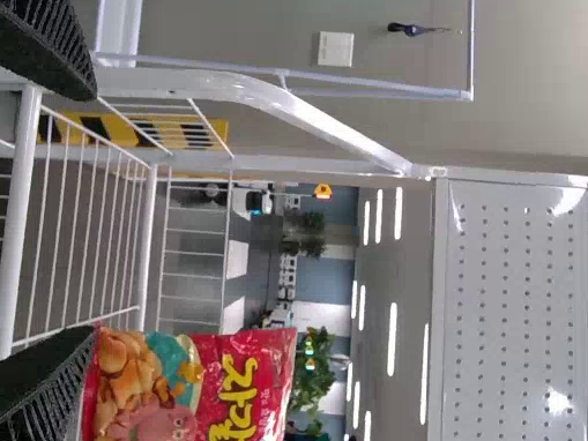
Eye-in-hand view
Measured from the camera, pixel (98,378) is 0.42 metres away.
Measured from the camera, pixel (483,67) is 1.57 metres away.
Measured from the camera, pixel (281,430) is 0.51 metres away.
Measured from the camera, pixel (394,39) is 1.58 metres away.
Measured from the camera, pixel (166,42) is 1.63 metres away.
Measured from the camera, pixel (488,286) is 0.53 metres away.
